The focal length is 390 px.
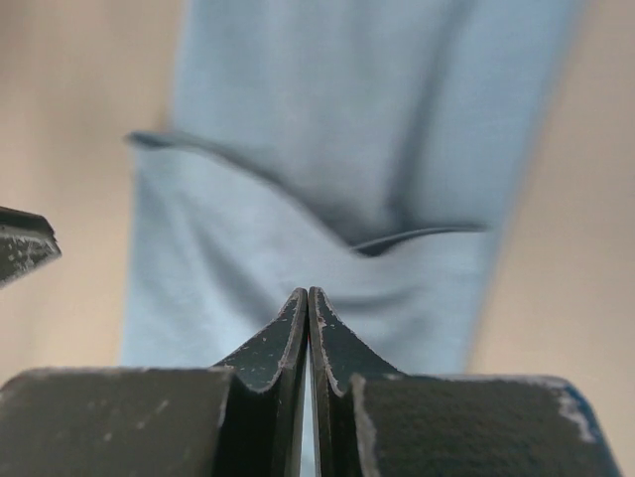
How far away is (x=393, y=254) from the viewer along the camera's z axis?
230 millimetres

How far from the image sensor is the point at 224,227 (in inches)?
10.66

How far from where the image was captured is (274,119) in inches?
9.63

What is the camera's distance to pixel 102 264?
0.32m

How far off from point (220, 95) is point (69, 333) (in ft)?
0.86

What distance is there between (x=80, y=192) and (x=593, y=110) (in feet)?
1.16

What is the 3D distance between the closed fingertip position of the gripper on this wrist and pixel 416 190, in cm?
10.4

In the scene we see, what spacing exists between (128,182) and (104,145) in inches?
1.40

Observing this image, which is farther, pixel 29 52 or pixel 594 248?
pixel 29 52

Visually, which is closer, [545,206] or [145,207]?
[545,206]

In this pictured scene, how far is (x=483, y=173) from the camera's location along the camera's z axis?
0.21 metres

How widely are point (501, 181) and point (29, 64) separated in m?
0.37

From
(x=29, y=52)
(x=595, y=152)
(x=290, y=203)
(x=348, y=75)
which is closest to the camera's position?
(x=595, y=152)

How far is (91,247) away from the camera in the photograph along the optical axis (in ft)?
1.06

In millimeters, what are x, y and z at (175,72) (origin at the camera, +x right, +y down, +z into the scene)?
(-98, -117, 266)

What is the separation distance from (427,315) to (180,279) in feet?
0.59

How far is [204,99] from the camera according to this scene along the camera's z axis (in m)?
0.26

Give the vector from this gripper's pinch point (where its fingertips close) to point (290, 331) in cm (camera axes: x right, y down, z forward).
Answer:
(-0.3, 0.3, -4.9)

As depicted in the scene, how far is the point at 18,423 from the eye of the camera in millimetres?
31

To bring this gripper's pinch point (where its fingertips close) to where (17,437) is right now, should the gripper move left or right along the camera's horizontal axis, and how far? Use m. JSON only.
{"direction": "left", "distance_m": 0.020}

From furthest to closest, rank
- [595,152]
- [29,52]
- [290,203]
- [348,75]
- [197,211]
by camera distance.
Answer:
[29,52]
[197,211]
[290,203]
[348,75]
[595,152]

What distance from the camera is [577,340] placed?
0.665 feet

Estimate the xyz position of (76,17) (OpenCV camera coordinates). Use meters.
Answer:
(-0.181, -0.169, 0.289)

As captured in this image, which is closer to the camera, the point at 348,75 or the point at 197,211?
the point at 348,75

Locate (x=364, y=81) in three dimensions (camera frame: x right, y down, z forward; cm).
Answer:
(2.7, -9.1, 22.1)

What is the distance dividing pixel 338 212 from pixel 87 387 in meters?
0.21

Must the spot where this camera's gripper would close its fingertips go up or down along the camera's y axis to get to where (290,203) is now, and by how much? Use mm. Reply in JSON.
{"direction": "up", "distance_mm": 45}
